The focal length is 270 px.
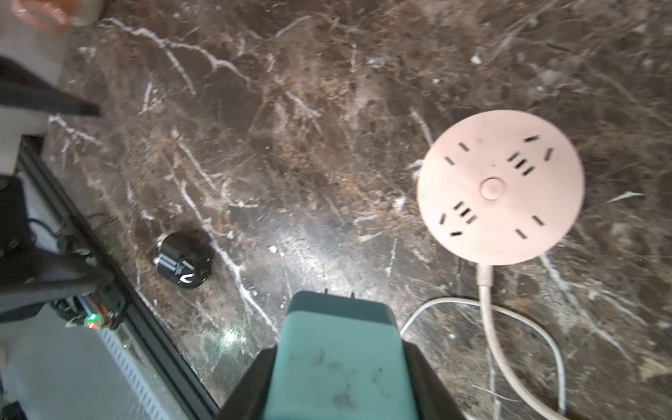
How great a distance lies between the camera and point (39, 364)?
55.4 centimetres

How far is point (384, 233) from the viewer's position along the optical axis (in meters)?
0.25

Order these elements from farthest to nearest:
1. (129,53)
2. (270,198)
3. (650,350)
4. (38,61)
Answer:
(38,61)
(129,53)
(270,198)
(650,350)

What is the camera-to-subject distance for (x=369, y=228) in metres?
0.25

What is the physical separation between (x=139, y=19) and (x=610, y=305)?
0.58 meters

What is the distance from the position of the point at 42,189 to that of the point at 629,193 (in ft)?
2.66

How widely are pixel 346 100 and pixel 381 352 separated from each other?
0.724 feet

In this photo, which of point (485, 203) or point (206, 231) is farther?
point (206, 231)

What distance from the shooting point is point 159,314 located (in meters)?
0.39

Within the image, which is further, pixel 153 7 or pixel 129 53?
pixel 129 53

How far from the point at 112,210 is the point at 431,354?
1.599 ft

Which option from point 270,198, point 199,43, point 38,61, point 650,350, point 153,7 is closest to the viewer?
point 650,350

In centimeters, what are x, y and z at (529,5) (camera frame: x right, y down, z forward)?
(14.2, -14.0, 19.2)

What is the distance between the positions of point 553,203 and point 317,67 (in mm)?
224

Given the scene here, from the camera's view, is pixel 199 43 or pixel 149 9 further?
pixel 149 9

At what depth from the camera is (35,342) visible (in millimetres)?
556

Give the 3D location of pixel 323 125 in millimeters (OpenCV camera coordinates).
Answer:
(-12, -79, 264)

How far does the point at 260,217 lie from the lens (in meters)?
0.30

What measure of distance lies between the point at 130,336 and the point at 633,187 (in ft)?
1.99

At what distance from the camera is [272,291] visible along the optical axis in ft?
1.00

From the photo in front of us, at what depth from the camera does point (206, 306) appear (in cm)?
35.0

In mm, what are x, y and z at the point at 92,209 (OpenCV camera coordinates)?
(-400, 0, 442)

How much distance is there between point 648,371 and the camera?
178mm
